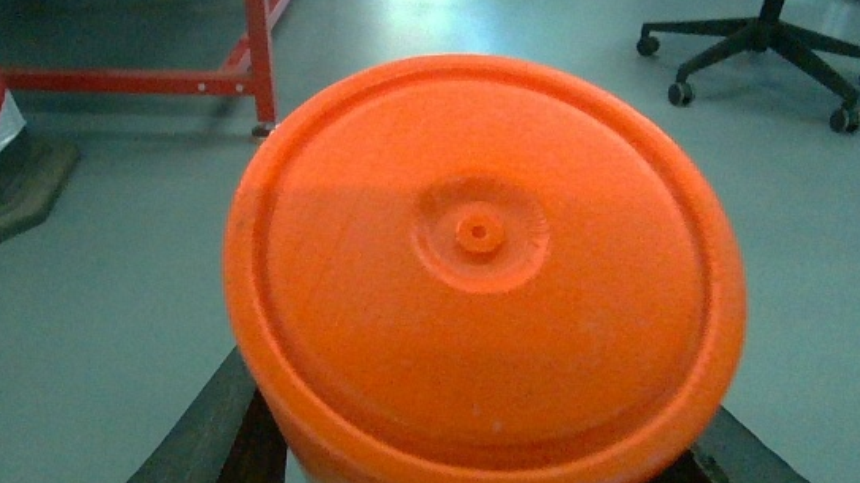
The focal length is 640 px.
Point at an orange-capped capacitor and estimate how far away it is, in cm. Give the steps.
Position in the image: (480, 289)
Edges: (267, 403), (699, 171)
Apparent span = √((699 - 267)² + (403 - 171)²) = 490 px
Actual span ≈ 4.9 cm
Distance = focal length × actual span / apparent span = 640 × 4.9 / 490 = 6.4 cm
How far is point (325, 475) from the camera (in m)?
0.06
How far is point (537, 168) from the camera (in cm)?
6.2
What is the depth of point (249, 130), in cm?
150.3
